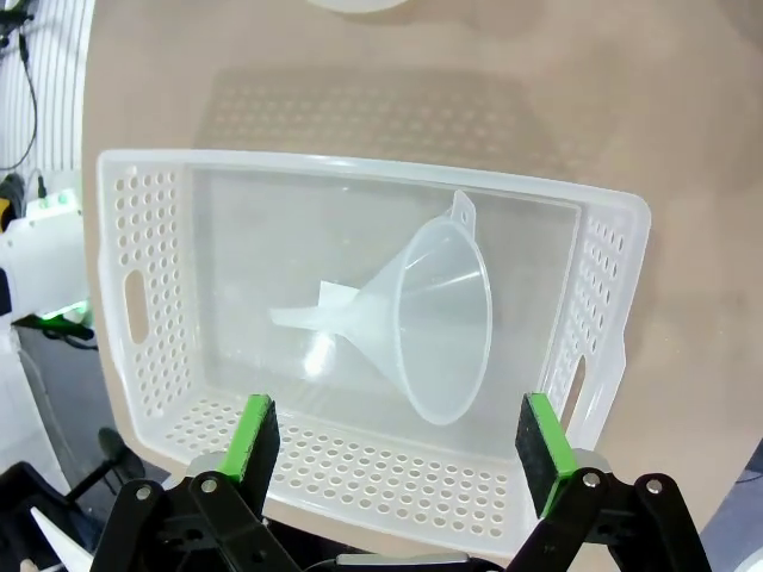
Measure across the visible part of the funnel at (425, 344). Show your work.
Physical span ≈ 10.9 cm
Edges: (379, 272), (468, 410)
Span in the image = √((468 − 379)² + (410 − 272)²) = 164 px
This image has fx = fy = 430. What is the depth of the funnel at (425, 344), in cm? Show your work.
Depth = focal length × physical span / span in the image = 430 × 10.9 / 164 = 28.6 cm
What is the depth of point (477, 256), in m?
0.24
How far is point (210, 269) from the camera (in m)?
0.30
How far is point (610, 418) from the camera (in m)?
0.25
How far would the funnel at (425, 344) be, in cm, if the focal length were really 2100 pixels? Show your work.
Depth = focal length × physical span / span in the image = 2100 × 10.9 / 164 = 139.6 cm
